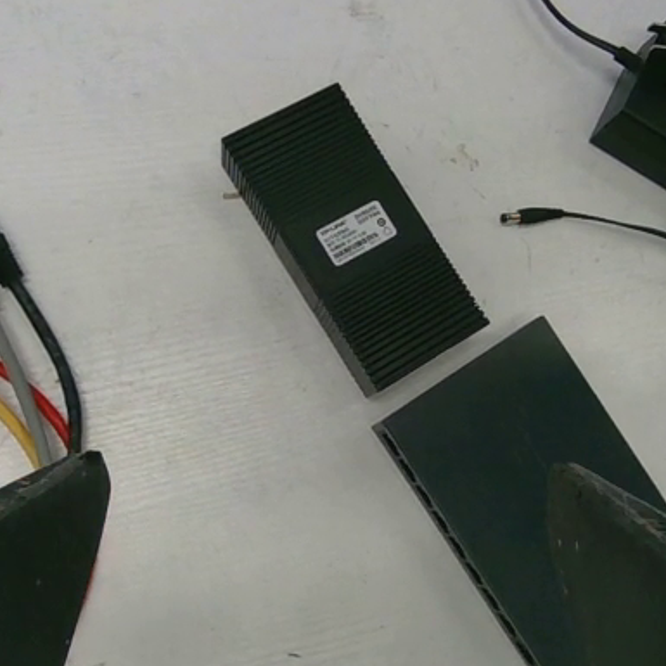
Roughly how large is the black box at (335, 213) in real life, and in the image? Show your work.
Actual size ≈ 13.9 cm
Edges: (274, 115), (428, 361)
Size in the image = sqrt((428 - 274)^2 + (361 - 115)^2) = 290 px
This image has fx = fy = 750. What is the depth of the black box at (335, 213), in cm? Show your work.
Distance from the camera = focal length * actual size / size in the image = 750 * 13.9 / 290 = 35.9 cm
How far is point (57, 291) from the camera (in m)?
0.351
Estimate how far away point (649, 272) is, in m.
0.415
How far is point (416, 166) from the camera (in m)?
0.397
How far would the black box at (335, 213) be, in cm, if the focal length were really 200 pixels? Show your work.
Distance from the camera = focal length * actual size / size in the image = 200 * 13.9 / 290 = 9.6 cm
